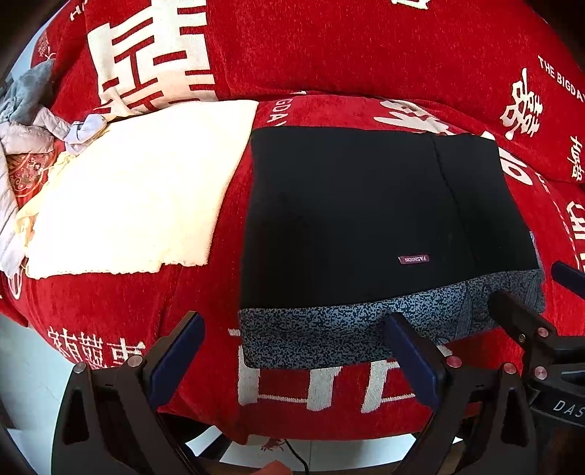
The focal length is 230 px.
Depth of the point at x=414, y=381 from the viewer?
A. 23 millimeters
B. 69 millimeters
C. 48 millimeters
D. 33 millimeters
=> B.
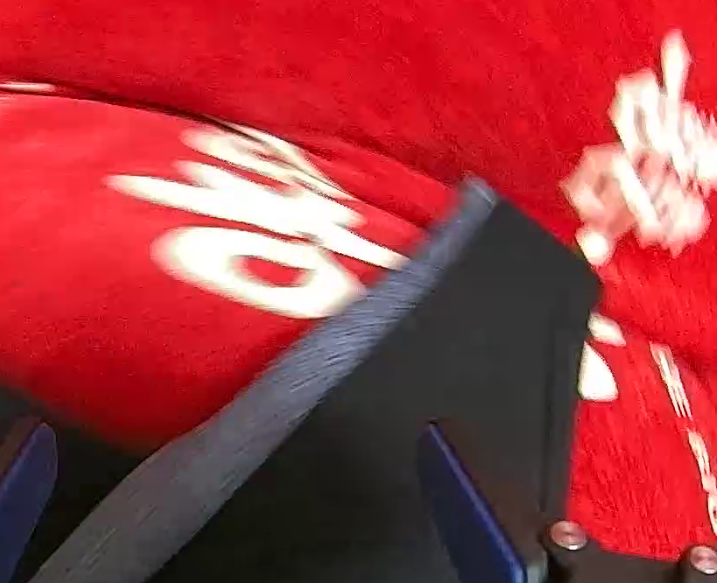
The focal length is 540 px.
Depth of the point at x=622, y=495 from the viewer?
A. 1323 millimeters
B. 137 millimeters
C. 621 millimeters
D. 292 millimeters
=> D.
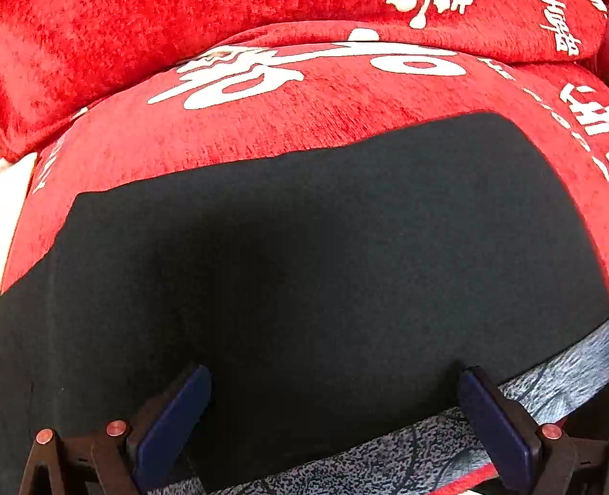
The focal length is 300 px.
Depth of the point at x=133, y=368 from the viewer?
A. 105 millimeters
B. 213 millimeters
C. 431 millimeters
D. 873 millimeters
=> A.
